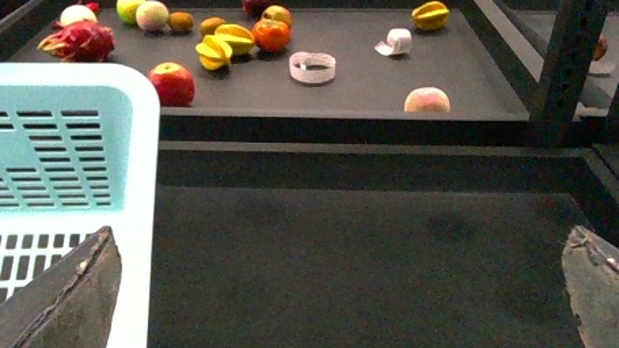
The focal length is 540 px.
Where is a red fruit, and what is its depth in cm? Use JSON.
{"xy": [84, 40], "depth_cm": 115.9}
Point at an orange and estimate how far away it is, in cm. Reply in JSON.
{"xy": [272, 36], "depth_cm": 122.4}
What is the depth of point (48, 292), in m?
0.079
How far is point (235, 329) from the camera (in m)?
0.614
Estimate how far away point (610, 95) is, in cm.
100.5
